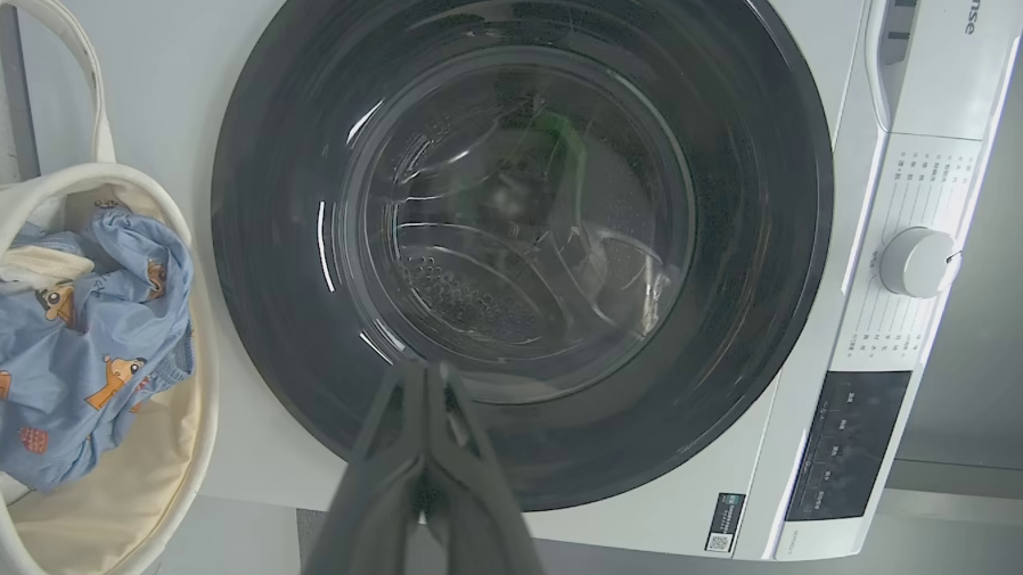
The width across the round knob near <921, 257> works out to 0.065 m.
